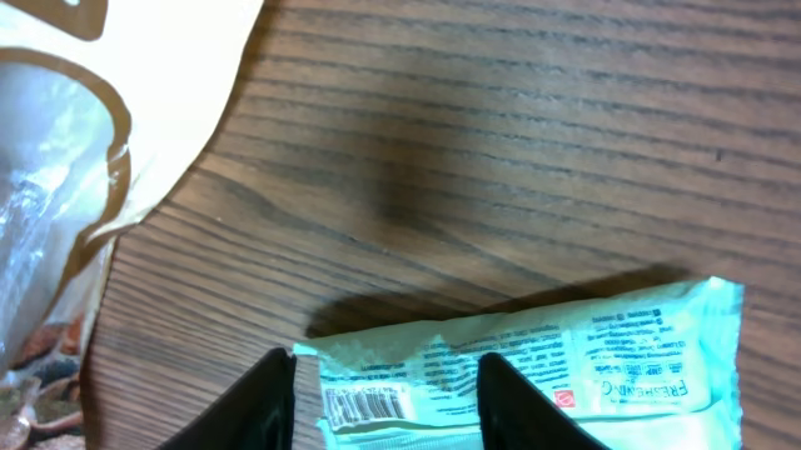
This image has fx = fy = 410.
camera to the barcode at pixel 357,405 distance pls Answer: 12.0 centimeters.
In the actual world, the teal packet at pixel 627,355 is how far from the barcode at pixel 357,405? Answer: 7.6 centimeters.
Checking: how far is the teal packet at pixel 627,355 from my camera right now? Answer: 10.7 centimeters.
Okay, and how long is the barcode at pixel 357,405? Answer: 2.5 centimeters.
